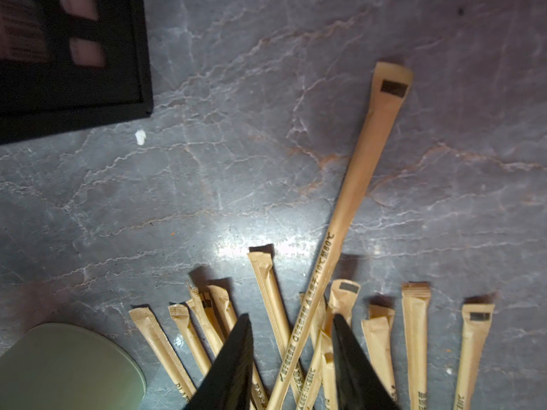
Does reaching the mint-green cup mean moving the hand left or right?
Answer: Left
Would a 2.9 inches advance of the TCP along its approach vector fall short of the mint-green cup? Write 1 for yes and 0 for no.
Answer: 0
